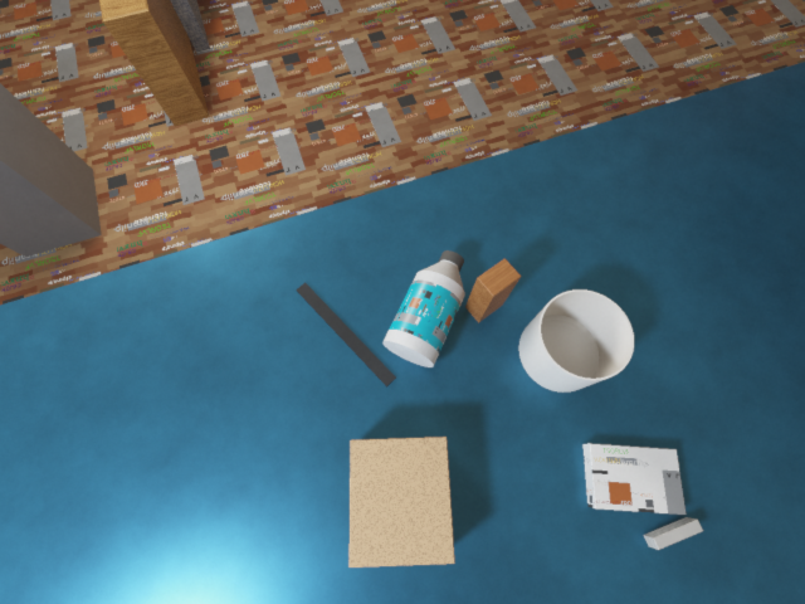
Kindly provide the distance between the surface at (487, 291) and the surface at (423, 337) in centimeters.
Approx. 8.7 centimeters
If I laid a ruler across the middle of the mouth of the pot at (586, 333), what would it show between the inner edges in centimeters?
Approx. 9.7 centimeters
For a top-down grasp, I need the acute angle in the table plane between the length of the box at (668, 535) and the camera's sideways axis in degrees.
Approx. 19°
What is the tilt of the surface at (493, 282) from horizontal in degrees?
Approx. 1°
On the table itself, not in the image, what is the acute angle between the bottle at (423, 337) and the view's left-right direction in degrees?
Approx. 65°
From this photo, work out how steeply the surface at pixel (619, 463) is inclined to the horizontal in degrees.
Approx. 0°
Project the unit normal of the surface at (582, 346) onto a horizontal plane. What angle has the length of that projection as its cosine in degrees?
Approx. 90°
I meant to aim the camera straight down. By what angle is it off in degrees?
Approx. 20°
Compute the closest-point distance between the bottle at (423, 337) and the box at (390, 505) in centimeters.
Approx. 8.0 centimeters
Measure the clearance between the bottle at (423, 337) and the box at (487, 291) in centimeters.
Approx. 0.6 centimeters
